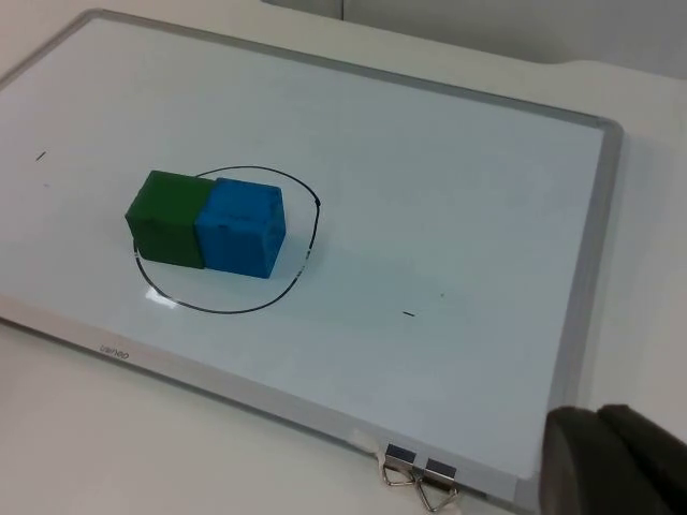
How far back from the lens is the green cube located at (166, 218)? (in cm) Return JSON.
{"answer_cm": 46.2}
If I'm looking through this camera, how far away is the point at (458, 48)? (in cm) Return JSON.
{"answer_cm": 71.1}
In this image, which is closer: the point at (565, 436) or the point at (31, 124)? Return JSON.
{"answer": "point at (565, 436)"}
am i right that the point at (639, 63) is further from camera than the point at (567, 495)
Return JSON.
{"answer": true}
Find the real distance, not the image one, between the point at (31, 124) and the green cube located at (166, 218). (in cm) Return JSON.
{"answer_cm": 24.7}
